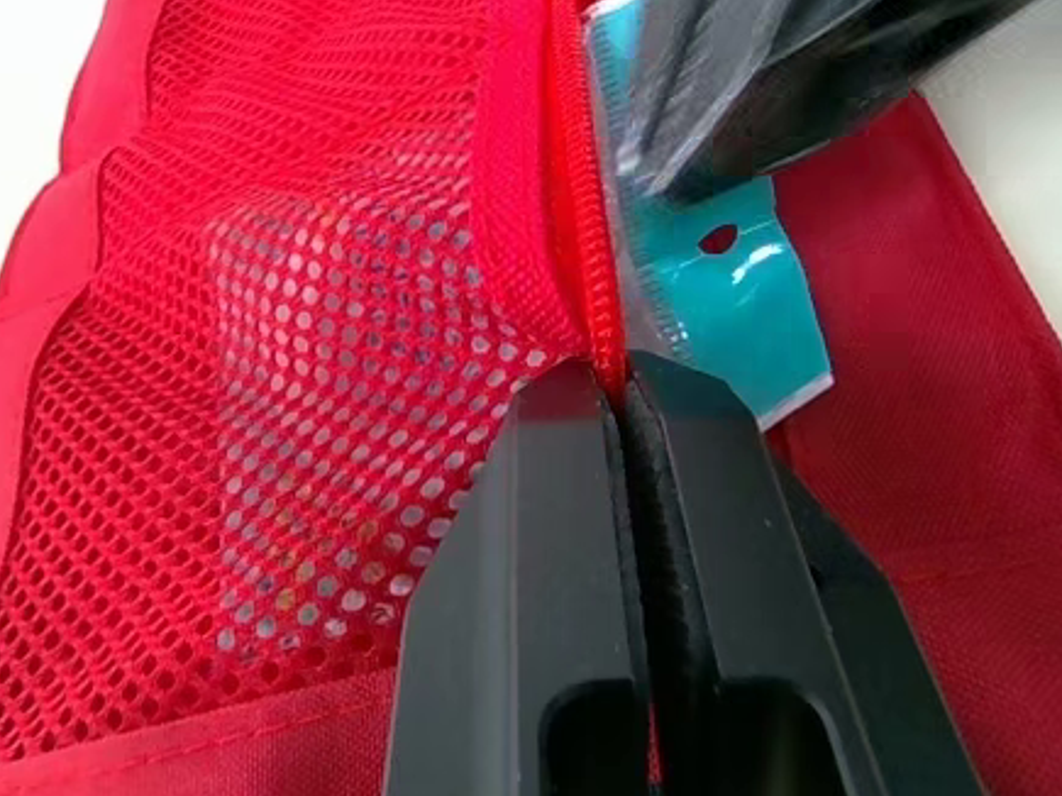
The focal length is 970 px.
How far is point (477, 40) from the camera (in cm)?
14.3
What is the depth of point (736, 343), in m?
0.10
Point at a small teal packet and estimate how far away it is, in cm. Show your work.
Position in the image: (736, 296)
Edge pixels: (617, 233), (772, 181)
Size in pixels = sqrt((772 - 617)**2 + (233 - 181)**2) = 163 px
Physical size ~ 1.8 cm
Depth = focal length * physical size / size in pixels = 970 * 1.8 / 163 = 10.7 cm
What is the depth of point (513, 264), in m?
0.11
